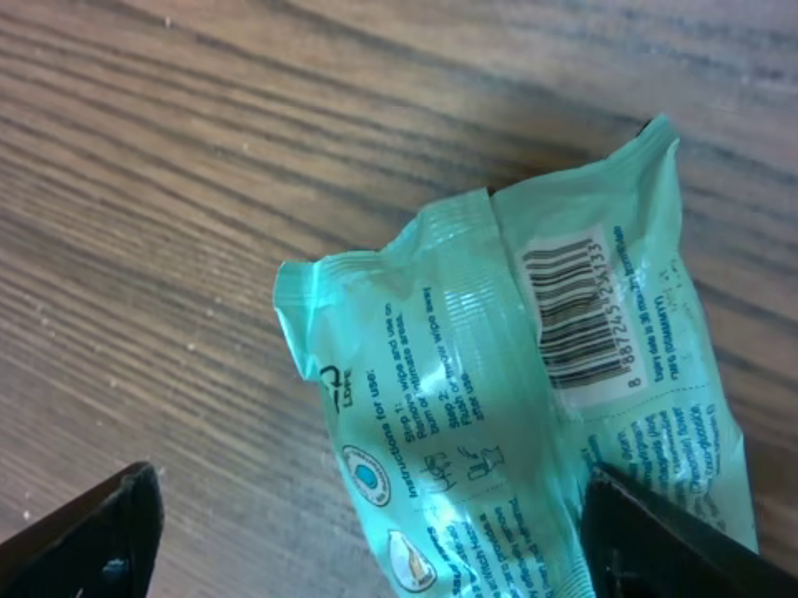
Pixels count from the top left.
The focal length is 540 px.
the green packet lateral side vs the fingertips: Right
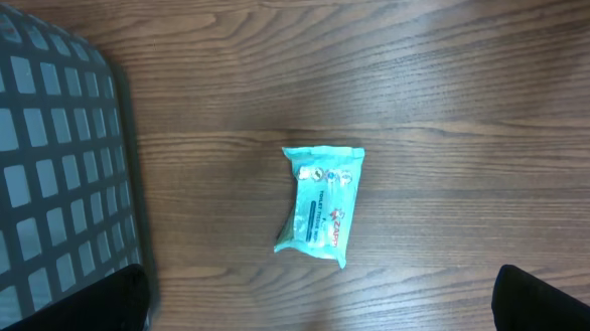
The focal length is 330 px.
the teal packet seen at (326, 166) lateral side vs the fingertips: Right
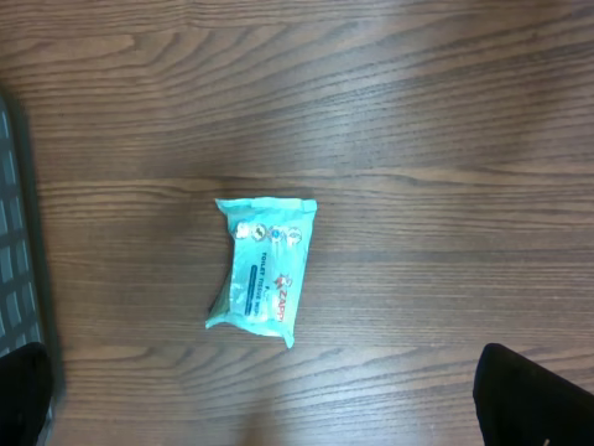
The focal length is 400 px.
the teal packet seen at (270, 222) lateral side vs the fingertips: Right
